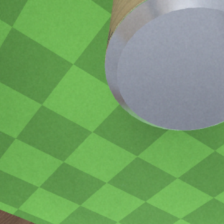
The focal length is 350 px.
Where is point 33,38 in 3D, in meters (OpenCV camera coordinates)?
(-0.056, -0.052, 0.256)

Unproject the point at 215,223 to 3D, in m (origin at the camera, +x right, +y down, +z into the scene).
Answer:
(0.116, 0.125, 0.393)

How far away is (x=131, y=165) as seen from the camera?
33.8 cm

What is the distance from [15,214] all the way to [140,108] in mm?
331

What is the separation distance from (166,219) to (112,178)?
9.1 cm

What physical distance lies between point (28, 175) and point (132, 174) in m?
0.105

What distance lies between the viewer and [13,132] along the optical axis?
12.55 inches

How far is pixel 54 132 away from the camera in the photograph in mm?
316

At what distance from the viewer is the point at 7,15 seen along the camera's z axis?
245 millimetres

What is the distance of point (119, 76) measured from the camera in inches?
4.32

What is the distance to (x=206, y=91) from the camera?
0.111 metres

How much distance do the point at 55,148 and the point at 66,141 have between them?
0.56 inches

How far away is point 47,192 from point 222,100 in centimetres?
29.4

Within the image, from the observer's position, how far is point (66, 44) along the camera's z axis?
257mm

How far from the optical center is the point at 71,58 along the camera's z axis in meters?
0.264

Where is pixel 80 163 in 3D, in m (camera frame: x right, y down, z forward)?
(-0.030, 0.049, 0.340)

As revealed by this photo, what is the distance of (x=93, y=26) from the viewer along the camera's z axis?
24.6cm
